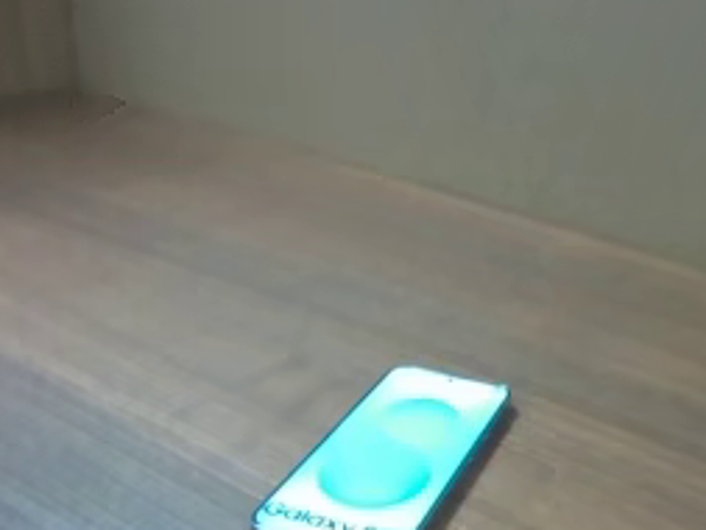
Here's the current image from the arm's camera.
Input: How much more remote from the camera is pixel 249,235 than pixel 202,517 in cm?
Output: 29.1 cm.
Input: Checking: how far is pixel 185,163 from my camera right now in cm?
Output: 83.5 cm.
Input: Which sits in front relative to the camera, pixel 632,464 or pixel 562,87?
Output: Pixel 632,464.
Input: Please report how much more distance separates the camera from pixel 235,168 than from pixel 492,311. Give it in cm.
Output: 25.7 cm.
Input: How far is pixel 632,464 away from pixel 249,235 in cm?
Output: 35.8 cm.
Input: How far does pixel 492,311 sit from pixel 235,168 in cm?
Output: 33.6 cm.
